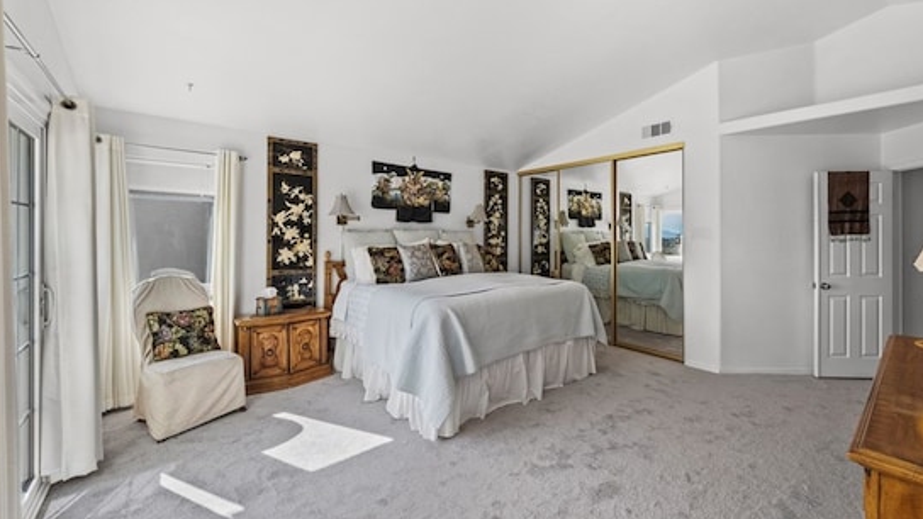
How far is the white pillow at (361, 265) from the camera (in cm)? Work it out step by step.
Opposite edges: (362, 246), (362, 284)
Physical size ~ 35.1 cm
Apparent size = 284 - 246 = 38 px
Focal length ~ 420 px
Depth = focal length * physical size / apparent size = 420 * 35.1 / 38 = 387.9 cm
